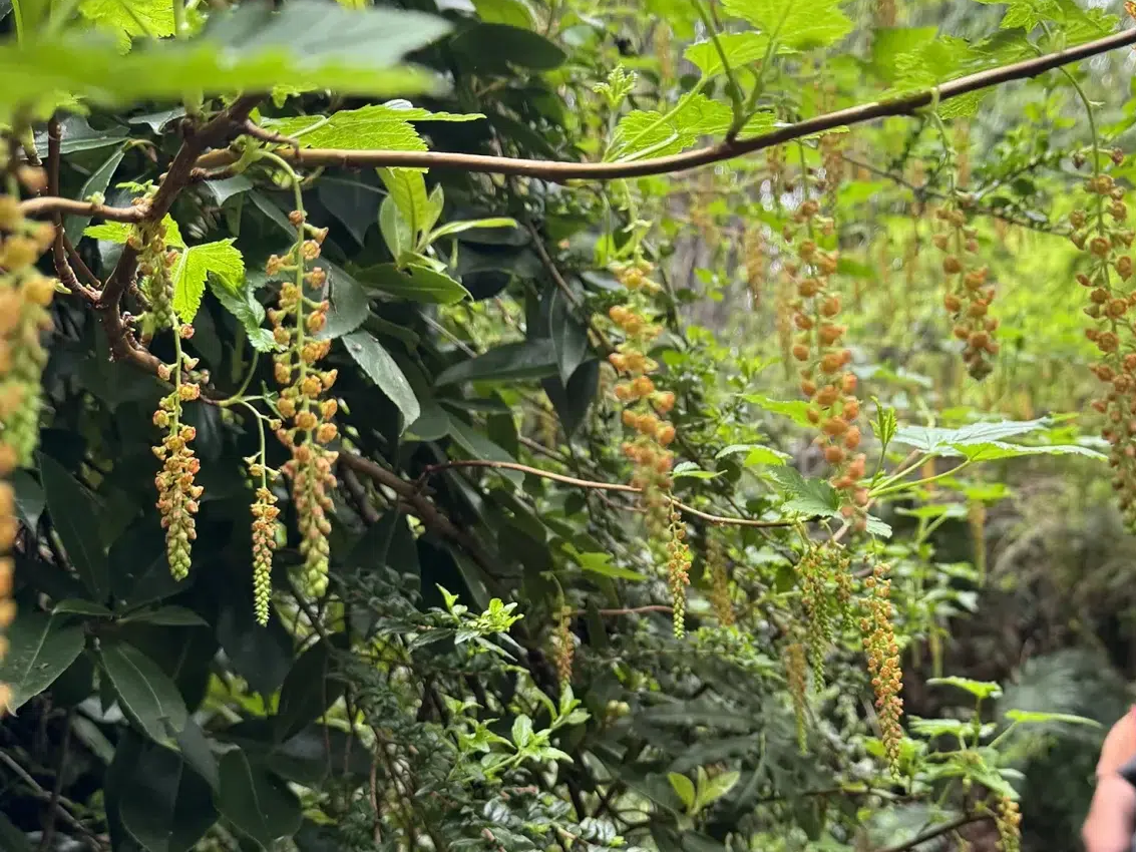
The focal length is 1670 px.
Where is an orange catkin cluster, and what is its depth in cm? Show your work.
Location: (305, 399)
Edge pixels: (296, 209), (317, 599)
Span in pixels = sqrt((317 - 296)**2 + (599 - 209)**2) = 391 px
Actual span ~ 25.0 cm
Depth = focal length * actual span / span in pixels = 1670 * 25.0 / 391 = 106.8 cm
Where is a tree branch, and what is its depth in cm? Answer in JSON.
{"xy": [838, 117], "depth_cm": 101.6}
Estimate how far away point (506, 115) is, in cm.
164.5
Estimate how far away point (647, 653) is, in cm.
171.1
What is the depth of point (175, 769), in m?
1.40
